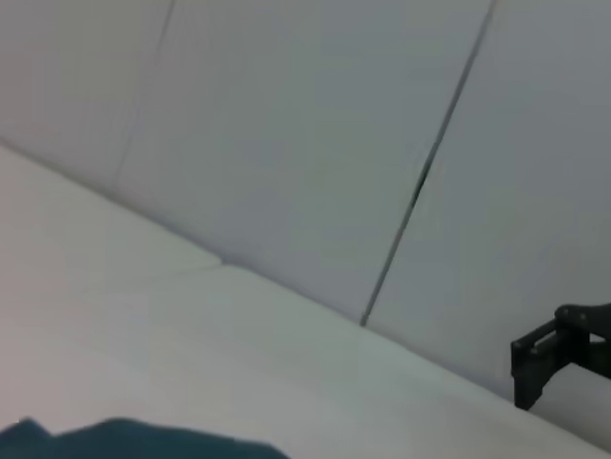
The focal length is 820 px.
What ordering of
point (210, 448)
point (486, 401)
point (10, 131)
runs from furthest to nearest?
1. point (10, 131)
2. point (486, 401)
3. point (210, 448)

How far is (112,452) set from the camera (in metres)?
0.490

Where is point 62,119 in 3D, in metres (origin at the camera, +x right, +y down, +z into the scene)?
(-0.310, -0.142, 1.052)

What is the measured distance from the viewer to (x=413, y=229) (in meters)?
0.875

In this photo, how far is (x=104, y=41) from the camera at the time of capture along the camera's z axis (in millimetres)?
1009

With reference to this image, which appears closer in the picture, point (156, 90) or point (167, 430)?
point (167, 430)

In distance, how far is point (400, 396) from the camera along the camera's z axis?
75.5cm

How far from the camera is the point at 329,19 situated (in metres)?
0.885

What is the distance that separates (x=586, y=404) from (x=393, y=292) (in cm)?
22.3

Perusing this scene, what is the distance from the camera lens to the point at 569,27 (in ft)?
2.590

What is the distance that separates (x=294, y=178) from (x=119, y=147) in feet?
0.799

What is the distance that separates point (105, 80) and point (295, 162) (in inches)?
10.86

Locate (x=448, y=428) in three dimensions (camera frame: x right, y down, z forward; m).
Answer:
(0.125, 0.174, 0.722)

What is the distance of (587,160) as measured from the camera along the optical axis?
2.612 ft

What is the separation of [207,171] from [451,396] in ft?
1.266

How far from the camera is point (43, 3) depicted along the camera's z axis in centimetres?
103.8

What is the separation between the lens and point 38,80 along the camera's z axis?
3.474 ft

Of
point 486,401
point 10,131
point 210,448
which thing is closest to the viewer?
point 210,448

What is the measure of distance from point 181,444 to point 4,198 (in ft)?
1.523

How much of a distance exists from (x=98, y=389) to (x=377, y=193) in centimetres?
41.9

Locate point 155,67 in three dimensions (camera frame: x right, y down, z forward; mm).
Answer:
(-180, -194, 984)

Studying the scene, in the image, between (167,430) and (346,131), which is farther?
(346,131)

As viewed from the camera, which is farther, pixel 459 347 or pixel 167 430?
pixel 459 347
